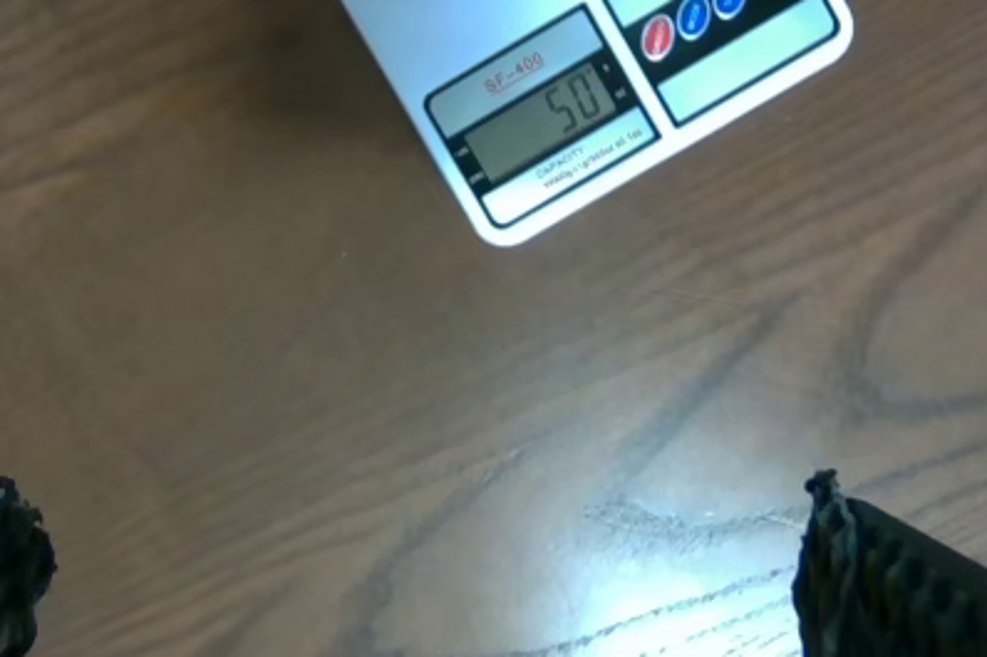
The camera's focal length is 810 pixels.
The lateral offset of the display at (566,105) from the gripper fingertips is 1.9 inches to the right.
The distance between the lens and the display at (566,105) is 11.2 inches.
